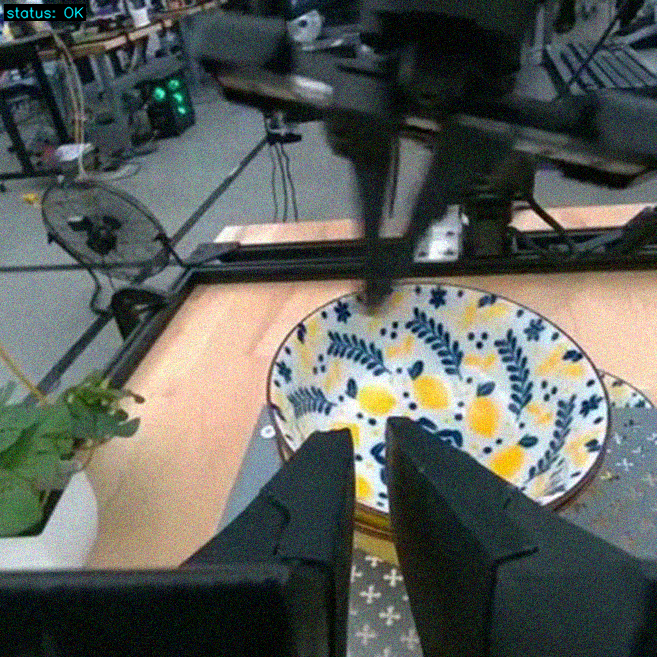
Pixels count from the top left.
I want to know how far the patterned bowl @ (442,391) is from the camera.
The patterned bowl @ (442,391) sits about 25.2 cm away.
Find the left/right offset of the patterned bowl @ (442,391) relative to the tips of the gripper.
For the patterned bowl @ (442,391): 4.8 cm to the right.
